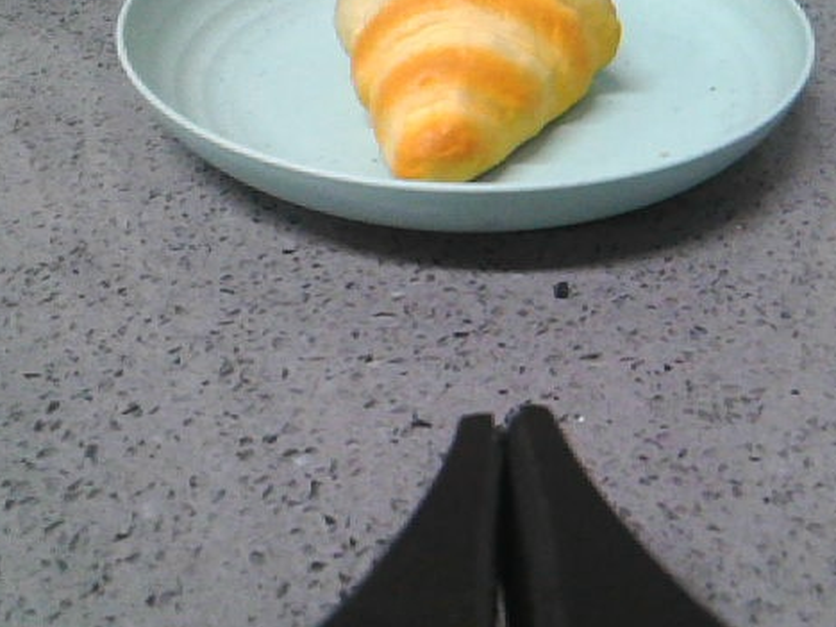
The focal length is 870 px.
The pale green plate at (702, 61) sits toward which compass direction, west or east, if this photo was taken with the camera level and looking north?
Answer:
east
Ignoring the half of the frame that the part of the pale green plate at (702, 61) is in, which half remains to look at, left or right?
Answer:
left
